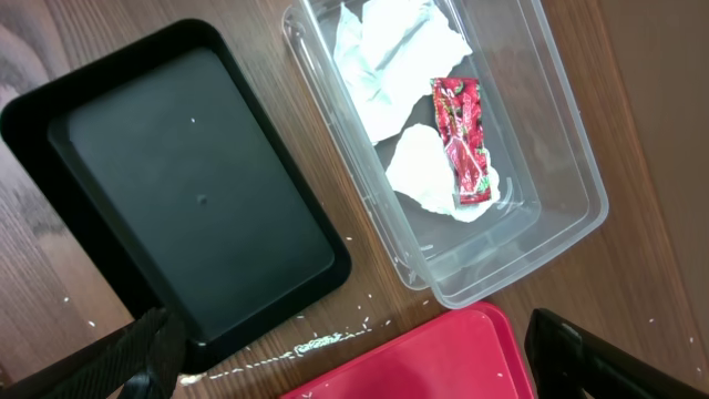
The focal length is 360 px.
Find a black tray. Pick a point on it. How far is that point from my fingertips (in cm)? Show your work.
Where the fingertips would meet: pixel (351, 327), depth ≈ 9.5 cm
Black tray: pixel (144, 142), depth ≈ 33.1 cm
Ahead = object depth − fingertip depth = 33.1 − 9.5 = 23.6 cm
Right of the fingertips ≈ -19.4 cm
Down from the fingertips ≈ -8.7 cm
Straight-line distance = √(ahead² + right² + down²) = √(23.6² + (-19.4)² + (-8.7)²) = 31.8 cm
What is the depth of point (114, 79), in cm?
31.5
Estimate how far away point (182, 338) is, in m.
0.097
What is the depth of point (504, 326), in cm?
41.7
